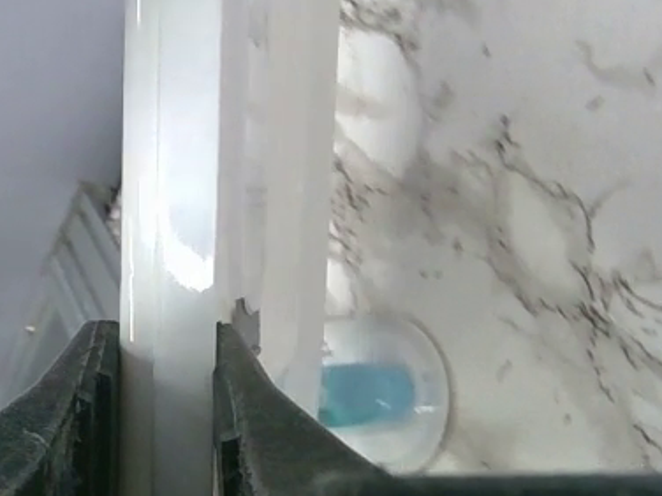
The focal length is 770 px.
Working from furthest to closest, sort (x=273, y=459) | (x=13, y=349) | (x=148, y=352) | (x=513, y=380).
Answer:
(x=13, y=349)
(x=513, y=380)
(x=148, y=352)
(x=273, y=459)

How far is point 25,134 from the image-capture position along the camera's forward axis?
0.528 m

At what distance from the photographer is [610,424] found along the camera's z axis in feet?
0.906

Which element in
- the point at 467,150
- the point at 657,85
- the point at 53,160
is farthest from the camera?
the point at 53,160

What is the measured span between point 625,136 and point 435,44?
0.287ft

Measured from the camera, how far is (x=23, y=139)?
1.740 ft

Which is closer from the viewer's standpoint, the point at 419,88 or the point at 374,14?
the point at 419,88

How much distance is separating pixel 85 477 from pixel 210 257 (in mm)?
47

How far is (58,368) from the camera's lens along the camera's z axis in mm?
111

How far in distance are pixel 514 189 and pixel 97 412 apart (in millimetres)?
244

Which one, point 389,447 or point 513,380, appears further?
point 389,447

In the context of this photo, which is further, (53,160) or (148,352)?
(53,160)

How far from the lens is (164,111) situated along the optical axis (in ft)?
0.372

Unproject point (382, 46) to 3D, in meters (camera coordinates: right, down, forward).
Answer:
(0.022, -0.090, 0.350)

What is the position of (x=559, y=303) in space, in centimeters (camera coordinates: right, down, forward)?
(8.0, 2.0, 29.4)

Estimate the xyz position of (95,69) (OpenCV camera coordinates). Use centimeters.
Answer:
(-16.9, -12.9, 52.8)

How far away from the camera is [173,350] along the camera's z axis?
0.114 meters

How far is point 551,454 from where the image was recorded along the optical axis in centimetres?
28.9

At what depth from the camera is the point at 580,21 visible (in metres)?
0.286

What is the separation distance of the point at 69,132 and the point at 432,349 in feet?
1.131

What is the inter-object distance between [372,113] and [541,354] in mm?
128

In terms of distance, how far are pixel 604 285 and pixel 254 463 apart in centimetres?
22.7

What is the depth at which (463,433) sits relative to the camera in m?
0.316
